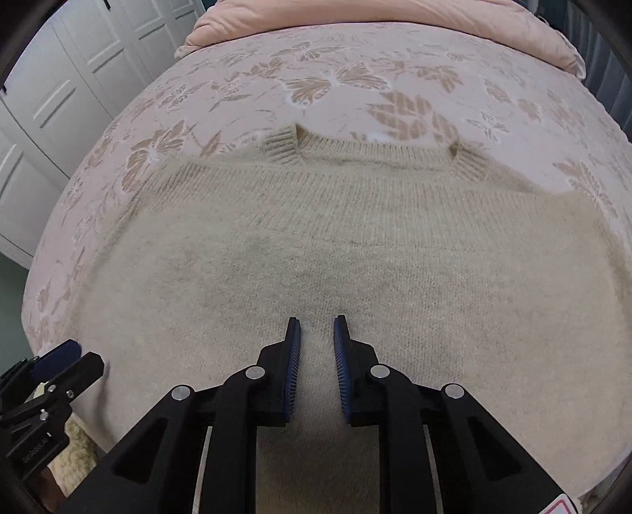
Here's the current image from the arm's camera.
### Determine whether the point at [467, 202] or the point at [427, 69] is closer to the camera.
In the depth comparison of the point at [467, 202] and the point at [427, 69], the closer one is the point at [467, 202].

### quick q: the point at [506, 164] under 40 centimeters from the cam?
yes

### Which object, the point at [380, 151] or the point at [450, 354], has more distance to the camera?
Comparing the point at [450, 354] and the point at [380, 151], the more distant object is the point at [380, 151].

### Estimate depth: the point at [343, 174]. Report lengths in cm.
From the viewpoint of this photo, the point at [343, 174] is 16.6 centimeters away.

